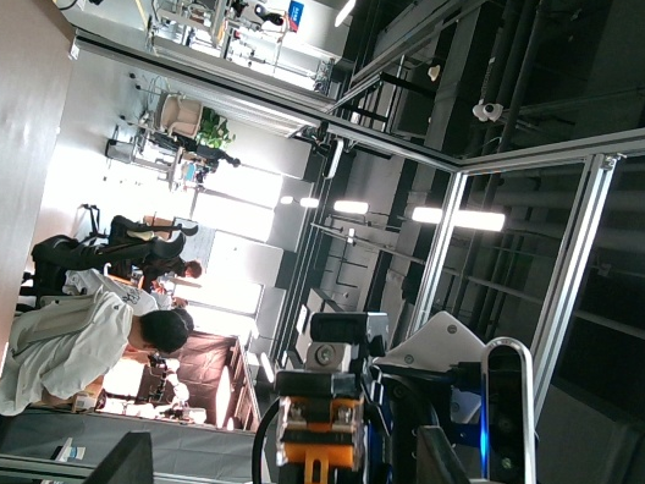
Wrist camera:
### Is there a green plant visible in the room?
Yes, there is.

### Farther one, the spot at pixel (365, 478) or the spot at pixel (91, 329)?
the spot at pixel (91, 329)

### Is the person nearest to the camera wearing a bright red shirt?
No, the shirt is white.

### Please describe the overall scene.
The image shows an indoor workspace, rotated onto its side, with people seated at desks, office chairs and bright windows. A metal frame crosses the view beneath a dark ceiling with exposed pipes and lit fixtures. Black, white and orange mechanical equipment occupies the lower foreground.

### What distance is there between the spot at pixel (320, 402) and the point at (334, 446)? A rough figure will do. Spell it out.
twenty-five millimetres

